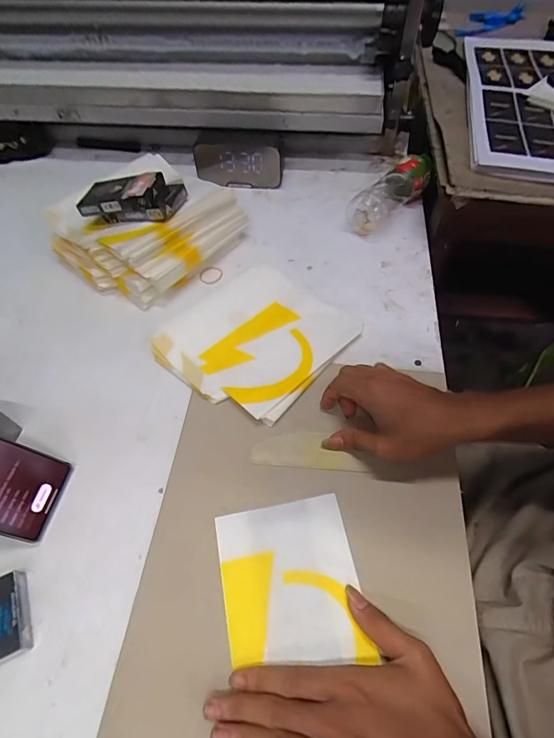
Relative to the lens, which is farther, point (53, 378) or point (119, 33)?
point (119, 33)

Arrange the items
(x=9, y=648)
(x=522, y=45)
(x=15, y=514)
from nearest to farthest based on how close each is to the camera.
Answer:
(x=9, y=648), (x=15, y=514), (x=522, y=45)

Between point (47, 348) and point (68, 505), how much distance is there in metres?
0.22

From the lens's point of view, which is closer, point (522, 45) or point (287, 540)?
point (287, 540)

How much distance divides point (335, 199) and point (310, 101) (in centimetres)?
15.1

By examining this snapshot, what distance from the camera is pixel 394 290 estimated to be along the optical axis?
54.2cm

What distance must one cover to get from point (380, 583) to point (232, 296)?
36.4 centimetres

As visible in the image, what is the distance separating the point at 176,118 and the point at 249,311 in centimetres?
41.2

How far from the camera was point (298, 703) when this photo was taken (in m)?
0.29

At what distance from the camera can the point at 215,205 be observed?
545mm

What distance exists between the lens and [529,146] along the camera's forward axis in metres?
0.55

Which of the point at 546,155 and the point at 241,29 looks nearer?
the point at 546,155

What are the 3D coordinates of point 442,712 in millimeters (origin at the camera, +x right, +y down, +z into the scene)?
(113, 234, 273)

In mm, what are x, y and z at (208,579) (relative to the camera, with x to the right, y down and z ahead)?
(-60, 184, 349)

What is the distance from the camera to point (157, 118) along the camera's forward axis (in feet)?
2.26

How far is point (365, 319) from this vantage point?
0.51m

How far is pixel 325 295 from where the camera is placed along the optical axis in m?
0.54

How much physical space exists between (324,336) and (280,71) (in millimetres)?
532

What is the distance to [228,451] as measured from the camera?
1.360ft

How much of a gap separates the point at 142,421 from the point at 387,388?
0.27 meters

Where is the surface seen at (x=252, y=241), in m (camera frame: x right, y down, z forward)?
(-0.038, -0.194, 0.610)

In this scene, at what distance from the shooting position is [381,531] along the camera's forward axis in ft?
1.24

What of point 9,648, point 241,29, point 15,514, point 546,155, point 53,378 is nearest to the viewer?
point 9,648
